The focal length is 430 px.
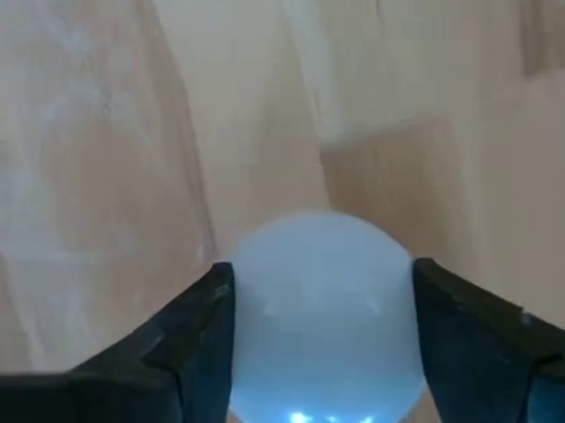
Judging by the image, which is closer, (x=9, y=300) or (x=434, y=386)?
(x=434, y=386)

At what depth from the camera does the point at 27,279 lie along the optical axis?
0.137 metres

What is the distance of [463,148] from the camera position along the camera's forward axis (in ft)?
0.457

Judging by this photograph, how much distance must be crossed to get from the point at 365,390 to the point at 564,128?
0.361 feet

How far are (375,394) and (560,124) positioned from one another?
10.9 centimetres

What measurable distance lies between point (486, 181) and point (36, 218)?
144 mm

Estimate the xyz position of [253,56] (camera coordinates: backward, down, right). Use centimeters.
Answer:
(-13.2, -4.7, -0.9)

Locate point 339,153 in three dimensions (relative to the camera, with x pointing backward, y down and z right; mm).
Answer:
(-137, -18, 18)

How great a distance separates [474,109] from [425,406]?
102 mm

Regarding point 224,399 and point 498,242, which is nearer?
point 224,399

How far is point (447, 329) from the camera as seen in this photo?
82mm

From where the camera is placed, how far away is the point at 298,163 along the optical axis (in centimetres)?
13.7

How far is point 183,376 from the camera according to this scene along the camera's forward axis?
6.4 cm

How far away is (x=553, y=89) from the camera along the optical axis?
0.138m

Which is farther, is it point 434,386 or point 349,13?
point 349,13

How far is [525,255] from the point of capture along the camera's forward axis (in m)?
0.145

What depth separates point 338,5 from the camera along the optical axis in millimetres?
132

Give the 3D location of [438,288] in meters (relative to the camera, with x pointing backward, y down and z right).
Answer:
(-0.088, 0.016, 0.032)

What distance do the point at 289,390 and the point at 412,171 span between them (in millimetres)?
81

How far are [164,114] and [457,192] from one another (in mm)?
96

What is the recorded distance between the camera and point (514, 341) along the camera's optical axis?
0.067m
